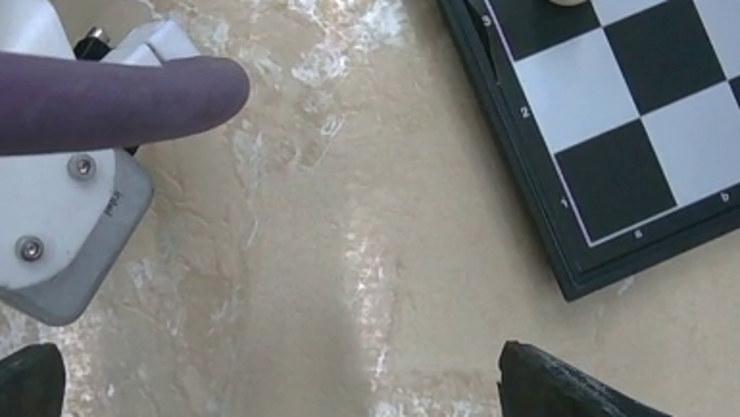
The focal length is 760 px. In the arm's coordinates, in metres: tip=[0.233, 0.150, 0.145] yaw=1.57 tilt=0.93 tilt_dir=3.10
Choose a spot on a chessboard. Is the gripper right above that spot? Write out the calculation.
Chessboard: at (669, 110)
Going straight down, the gripper lands at: (265, 337)
Offset right in the image ~ 0.146 m
Offset up in the image ~ 0.082 m
Image right, in the arm's axes = (cos(yaw), sin(yaw)) = (cos(1.57), sin(1.57)) = (0.001, 1.000)
Image up, in the arm's axes = (-sin(yaw), cos(yaw)) = (-1.000, 0.001)
Move = offset right * image right + offset up * image up = 0.146 * (0.001, 1.000) + 0.082 * (-1.000, 0.001) = (-0.082, 0.146) m
New position = tip + move = (0.233, 0.150) + (-0.082, 0.146) = (0.151, 0.296) m
Length of the move = sqrt((-0.082)**2 + 0.146**2) = 0.167 m
Lined up (within 0.02 m)? 0.167 >= 0.02, so no
